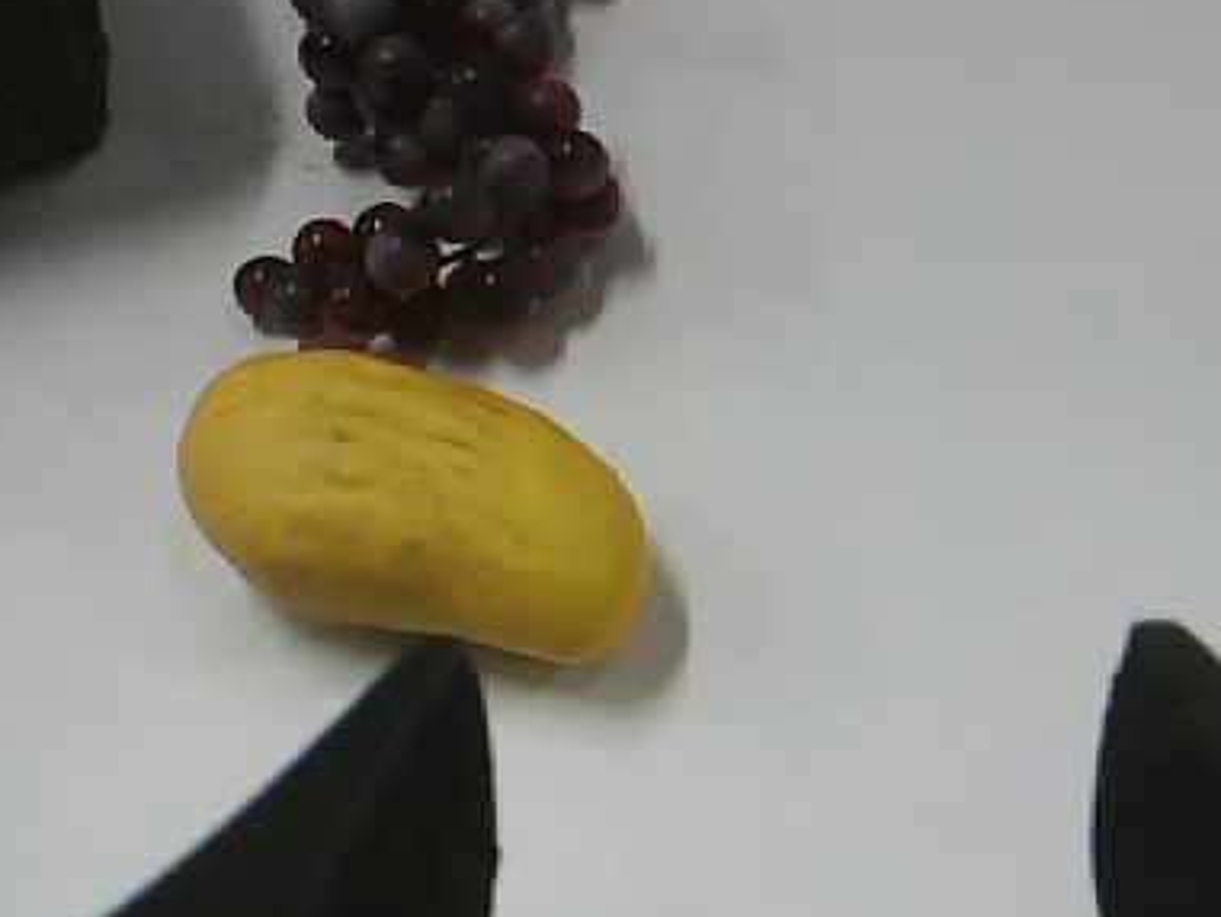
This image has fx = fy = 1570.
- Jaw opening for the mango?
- 59 mm
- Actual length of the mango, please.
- 108 mm
